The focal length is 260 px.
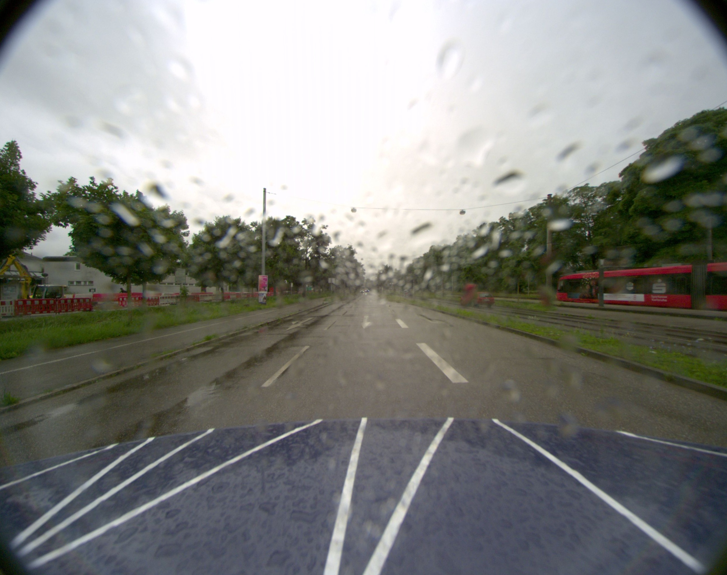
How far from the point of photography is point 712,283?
16442 millimetres

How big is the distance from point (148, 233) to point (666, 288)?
106ft

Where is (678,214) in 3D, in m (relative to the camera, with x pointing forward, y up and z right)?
(24.70, 7.31, 30.38)

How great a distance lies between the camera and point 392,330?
10244 millimetres

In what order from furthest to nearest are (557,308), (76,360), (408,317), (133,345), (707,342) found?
(557,308) → (408,317) → (707,342) → (133,345) → (76,360)

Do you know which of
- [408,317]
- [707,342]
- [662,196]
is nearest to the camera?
[707,342]

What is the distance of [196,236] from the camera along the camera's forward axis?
28.4 meters

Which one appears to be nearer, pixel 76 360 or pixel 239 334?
pixel 76 360

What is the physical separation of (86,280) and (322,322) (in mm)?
44001

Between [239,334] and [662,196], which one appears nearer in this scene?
[239,334]

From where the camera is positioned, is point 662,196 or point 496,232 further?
point 496,232

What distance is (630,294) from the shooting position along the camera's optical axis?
21.5 metres

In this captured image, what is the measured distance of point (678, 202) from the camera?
26.9 m

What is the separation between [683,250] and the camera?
24.5m

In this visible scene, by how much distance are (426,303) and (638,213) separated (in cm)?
2594

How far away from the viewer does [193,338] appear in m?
9.02

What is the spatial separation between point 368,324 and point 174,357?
24.7ft

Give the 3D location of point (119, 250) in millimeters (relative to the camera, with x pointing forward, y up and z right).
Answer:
(9104, 1414, -8763)

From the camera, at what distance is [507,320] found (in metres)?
10.0

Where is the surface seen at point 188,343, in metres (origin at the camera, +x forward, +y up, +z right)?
(8.13, -1.70, -5.63)

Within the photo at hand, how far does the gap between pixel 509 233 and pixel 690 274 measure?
4323cm

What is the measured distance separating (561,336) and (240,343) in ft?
33.4

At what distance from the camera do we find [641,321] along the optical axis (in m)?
12.9
